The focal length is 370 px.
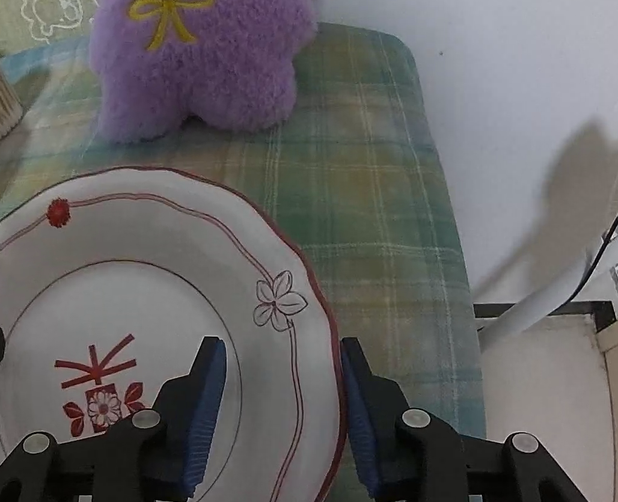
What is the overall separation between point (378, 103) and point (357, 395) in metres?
0.184

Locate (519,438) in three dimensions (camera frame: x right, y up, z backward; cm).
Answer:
(4.9, -4.2, -6.7)

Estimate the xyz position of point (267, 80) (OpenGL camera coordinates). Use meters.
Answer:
(-0.020, 0.089, -0.179)

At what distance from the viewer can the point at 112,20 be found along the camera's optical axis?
0.147 metres

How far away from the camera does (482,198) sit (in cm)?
48.3

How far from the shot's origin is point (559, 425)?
2.471 feet

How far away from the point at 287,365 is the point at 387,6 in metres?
0.300

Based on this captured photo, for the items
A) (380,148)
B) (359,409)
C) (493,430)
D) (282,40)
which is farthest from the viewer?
(493,430)

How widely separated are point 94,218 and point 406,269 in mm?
136

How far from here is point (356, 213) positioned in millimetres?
172

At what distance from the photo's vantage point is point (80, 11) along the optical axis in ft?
0.799

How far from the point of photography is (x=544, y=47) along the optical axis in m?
0.273

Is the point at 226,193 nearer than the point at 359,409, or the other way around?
the point at 359,409

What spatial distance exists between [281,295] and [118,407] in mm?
76

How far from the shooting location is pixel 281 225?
0.168 meters

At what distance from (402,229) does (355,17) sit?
0.721 feet

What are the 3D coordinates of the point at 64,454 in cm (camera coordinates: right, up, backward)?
(-5.4, -4.6, -6.0)

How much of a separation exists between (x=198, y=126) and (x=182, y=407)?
0.169 m

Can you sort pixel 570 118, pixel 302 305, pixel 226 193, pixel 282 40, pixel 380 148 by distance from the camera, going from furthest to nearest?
pixel 570 118, pixel 380 148, pixel 282 40, pixel 226 193, pixel 302 305

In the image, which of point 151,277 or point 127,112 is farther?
point 127,112

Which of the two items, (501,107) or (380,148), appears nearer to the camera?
(380,148)

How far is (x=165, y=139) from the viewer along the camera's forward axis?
0.198m

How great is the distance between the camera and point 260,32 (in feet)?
0.533
